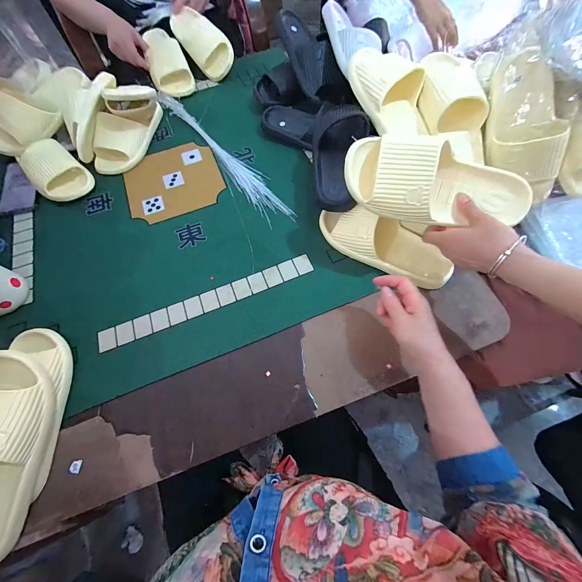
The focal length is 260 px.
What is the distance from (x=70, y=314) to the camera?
19.13 inches

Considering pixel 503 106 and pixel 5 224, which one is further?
pixel 5 224

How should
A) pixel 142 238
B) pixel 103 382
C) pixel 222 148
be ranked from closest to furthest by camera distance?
1. pixel 103 382
2. pixel 142 238
3. pixel 222 148

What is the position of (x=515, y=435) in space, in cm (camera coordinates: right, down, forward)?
(72.8, 46.9, 84.0)

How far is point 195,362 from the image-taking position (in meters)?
0.434

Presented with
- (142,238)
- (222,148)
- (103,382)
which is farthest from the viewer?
(222,148)

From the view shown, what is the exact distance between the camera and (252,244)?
0.524 meters

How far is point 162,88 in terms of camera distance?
2.407 feet

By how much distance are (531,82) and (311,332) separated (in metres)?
0.547

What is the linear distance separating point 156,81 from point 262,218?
59.0 cm

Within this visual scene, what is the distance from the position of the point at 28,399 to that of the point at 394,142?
1.927 ft

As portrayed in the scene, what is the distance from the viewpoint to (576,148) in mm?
441

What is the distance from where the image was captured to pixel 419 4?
0.719 m

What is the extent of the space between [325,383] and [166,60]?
0.970 m

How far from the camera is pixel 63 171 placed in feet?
1.894

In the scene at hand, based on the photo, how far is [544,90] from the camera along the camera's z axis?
0.422 m

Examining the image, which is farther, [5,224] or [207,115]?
[207,115]

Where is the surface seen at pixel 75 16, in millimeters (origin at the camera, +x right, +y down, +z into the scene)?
(-688, -876, 829)

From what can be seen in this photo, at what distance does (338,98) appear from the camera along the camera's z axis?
0.606 metres

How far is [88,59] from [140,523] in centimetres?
153.1

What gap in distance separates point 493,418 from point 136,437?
100.6 centimetres

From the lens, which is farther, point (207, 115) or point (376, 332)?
point (207, 115)

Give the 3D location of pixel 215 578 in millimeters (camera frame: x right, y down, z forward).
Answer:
(-58, 222, 201)
